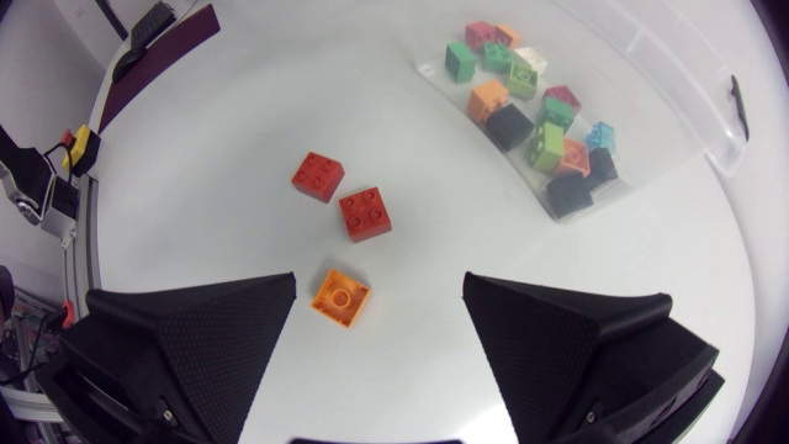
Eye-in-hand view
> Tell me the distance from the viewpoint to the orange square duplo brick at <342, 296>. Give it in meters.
0.189 meters.
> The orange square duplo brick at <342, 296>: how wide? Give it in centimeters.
3.3 centimeters.
